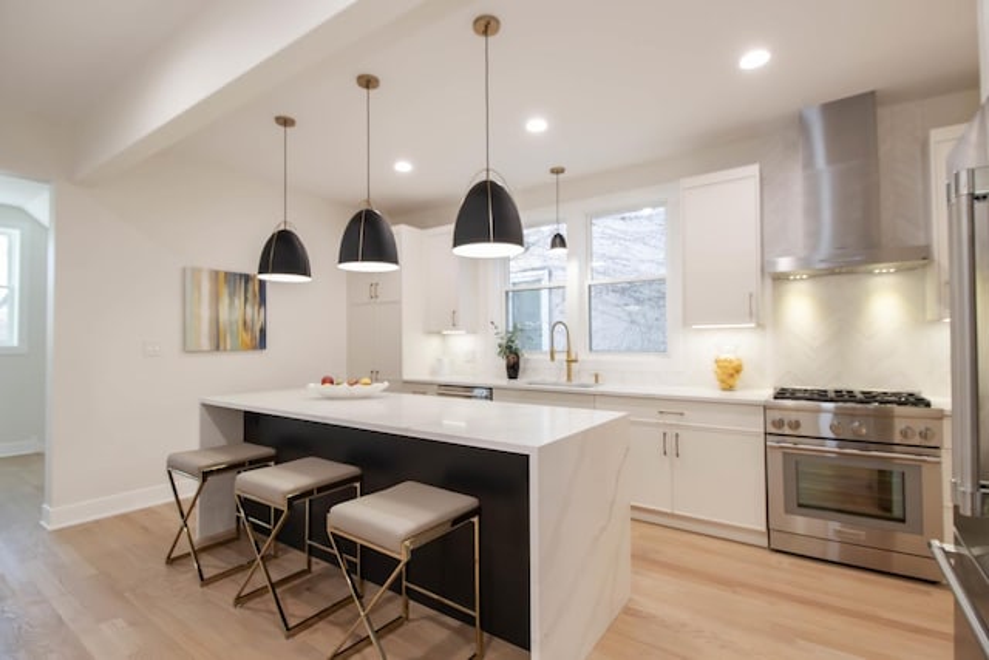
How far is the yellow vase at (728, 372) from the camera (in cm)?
346.1
